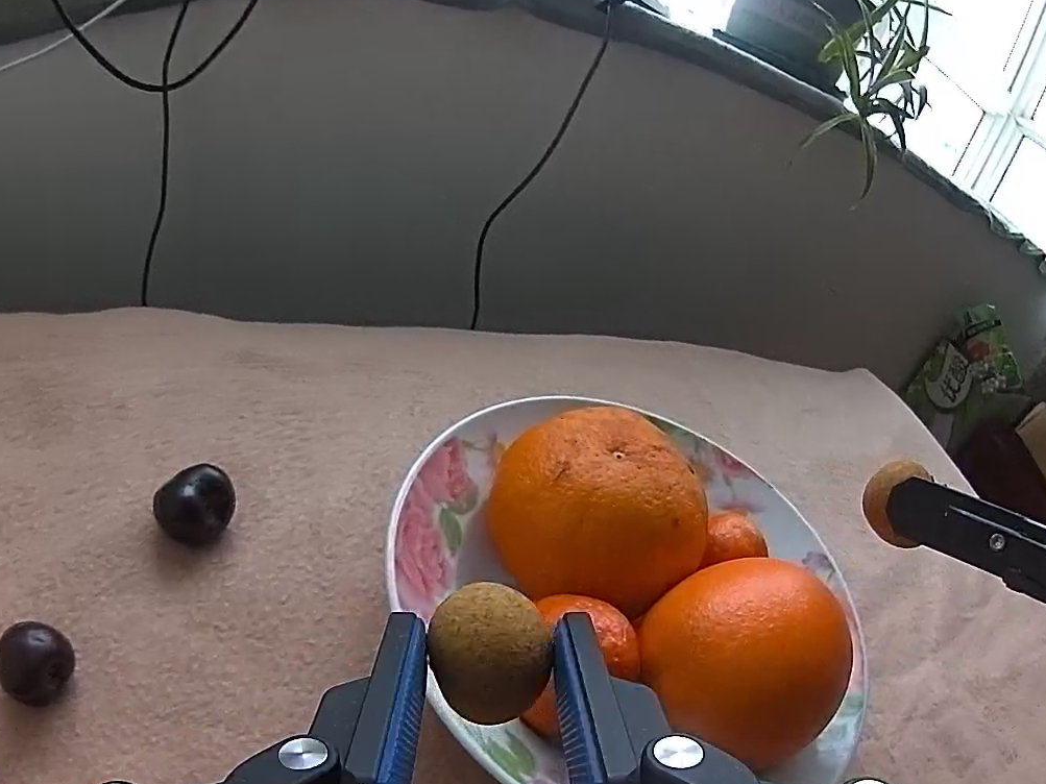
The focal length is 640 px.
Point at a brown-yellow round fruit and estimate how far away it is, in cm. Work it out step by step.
Location: (488, 637)
Edges: (489, 583), (489, 724)
Size in pixels = 724 - 583 = 141 px
Physical size ≈ 2.8 cm
Depth = focal length × physical size / size in pixels = 640 × 2.8 / 141 = 12.7 cm
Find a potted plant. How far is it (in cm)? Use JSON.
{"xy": [858, 25], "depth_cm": 34.6}
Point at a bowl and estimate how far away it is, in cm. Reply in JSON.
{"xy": [436, 529], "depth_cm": 20.4}
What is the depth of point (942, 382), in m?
0.73
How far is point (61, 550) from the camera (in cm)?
17.7
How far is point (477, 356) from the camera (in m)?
0.32
